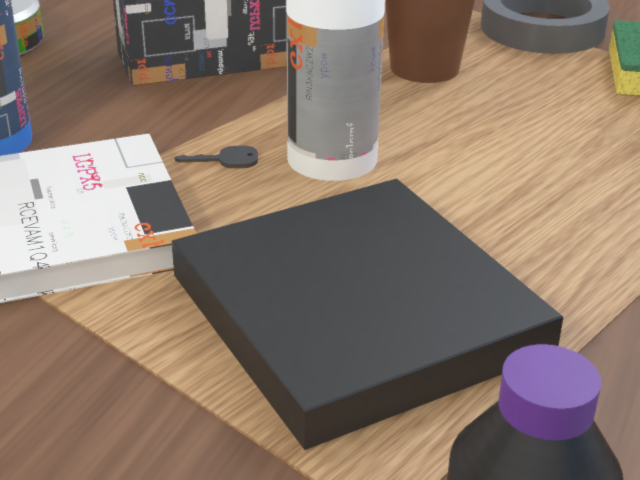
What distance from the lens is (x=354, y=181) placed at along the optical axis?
67.9 centimetres

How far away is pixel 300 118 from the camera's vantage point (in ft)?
2.179

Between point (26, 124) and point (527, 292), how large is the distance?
1.197ft

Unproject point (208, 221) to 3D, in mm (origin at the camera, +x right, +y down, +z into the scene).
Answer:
(-67, -11, 637)

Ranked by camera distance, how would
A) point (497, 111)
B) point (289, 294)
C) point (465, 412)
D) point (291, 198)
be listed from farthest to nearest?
point (497, 111) > point (291, 198) > point (289, 294) > point (465, 412)

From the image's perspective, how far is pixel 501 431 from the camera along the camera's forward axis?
0.331 meters

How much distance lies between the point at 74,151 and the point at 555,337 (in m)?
0.326

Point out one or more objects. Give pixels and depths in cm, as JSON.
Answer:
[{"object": "box", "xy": [358, 307], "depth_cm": 52.6}]

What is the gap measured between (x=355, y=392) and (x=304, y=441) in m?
0.032

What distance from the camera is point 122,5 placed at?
77.0 centimetres

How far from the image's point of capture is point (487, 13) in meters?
0.875

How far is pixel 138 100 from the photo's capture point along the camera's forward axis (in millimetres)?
778

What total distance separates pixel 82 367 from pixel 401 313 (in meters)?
0.161

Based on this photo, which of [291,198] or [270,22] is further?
[270,22]

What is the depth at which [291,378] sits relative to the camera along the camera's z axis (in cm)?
48.0

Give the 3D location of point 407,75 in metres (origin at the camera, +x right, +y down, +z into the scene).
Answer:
(0.067, -0.126, 0.806)

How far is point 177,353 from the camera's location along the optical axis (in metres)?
0.533

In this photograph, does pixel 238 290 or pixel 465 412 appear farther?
pixel 238 290
